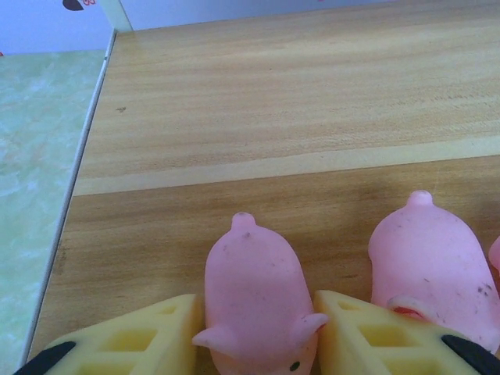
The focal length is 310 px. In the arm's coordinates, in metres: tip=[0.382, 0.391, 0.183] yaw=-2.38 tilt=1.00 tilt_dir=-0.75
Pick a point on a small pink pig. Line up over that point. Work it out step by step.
Small pink pig: at (254, 285)
Where the gripper would land: (257, 307)
Offset right in the picture ≈ 0.001 m
Offset up in the picture ≈ 0.002 m
Picture right, in the arm's axes = (cos(yaw), sin(yaw)) = (cos(-2.38), sin(-2.38)) = (-0.724, -0.690)
Picture up, in the arm's axes = (-sin(yaw), cos(yaw)) = (0.690, -0.724)
Move = offset right × picture right + offset up × picture up = 0.001 × (-0.724, -0.690) + 0.002 × (0.690, -0.724) = (0.001, -0.002) m
Goal = tip + move = (0.382, 0.391) + (0.001, -0.002) = (0.383, 0.389) m
Distance to move = √(0.001² + (-0.002)²) = 0.002 m
Lined up before moving (within 0.02 m)? 0.002 < 0.02, so yes
